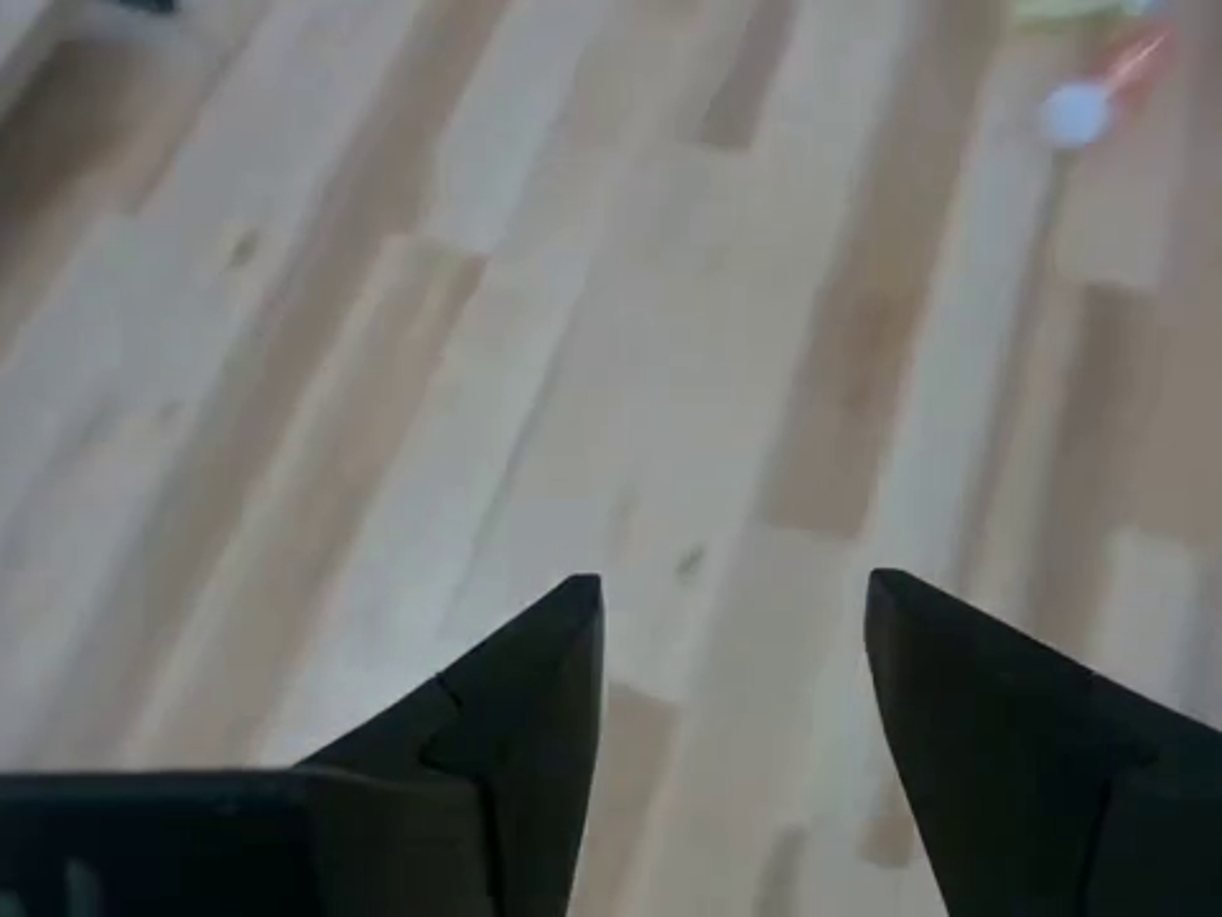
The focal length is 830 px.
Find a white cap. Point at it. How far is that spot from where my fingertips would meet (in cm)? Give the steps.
Where the fingertips would meet: pixel (734, 611), depth ≈ 11.0 cm
White cap: pixel (1075, 113), depth ≈ 36.2 cm
Ahead = object depth - fingertip depth = 36.2 - 11.0 = 25.2 cm
Right of the fingertips ≈ 17.5 cm
Down from the fingertips ≈ -17.6 cm
Distance = √(ahead² + right² + down²) = √(25.2² + 17.5² + (-17.6)²) = 35.4 cm
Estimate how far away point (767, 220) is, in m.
0.349
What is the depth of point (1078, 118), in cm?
36.1
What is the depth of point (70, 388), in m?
0.333
